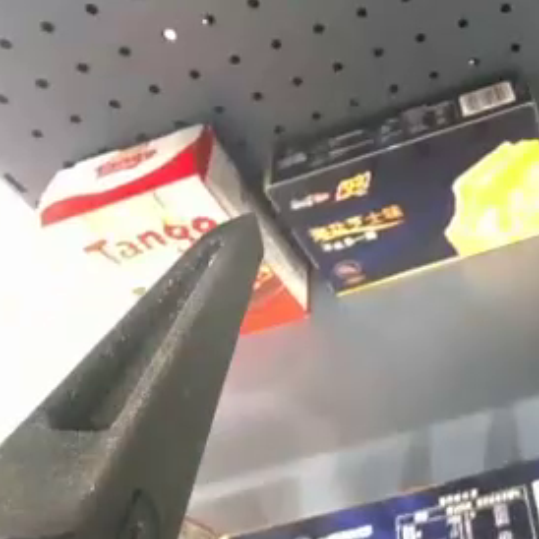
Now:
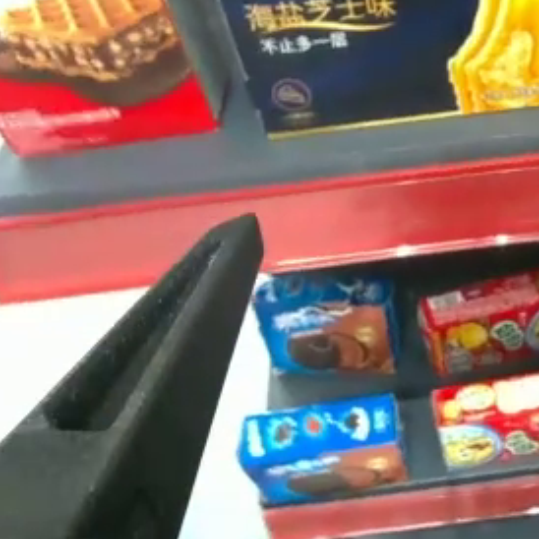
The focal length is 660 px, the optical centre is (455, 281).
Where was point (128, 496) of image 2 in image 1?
on the gripper
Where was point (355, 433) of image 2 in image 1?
out of view
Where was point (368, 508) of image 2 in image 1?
out of view
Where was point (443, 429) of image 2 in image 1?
out of view
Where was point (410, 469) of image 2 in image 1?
out of view
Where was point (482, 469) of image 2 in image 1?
out of view
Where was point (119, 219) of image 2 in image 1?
out of view
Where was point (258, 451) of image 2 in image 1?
out of view
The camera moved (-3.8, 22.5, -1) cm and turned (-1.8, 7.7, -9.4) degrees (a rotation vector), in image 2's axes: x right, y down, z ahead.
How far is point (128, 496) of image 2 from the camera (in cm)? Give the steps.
In image 1: it moves with the camera, so can't triangulate
Depth by eye ~ 7.8 cm
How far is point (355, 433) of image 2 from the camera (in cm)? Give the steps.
In image 1: out of view, so can't triangulate
Depth by eye ~ 56.9 cm
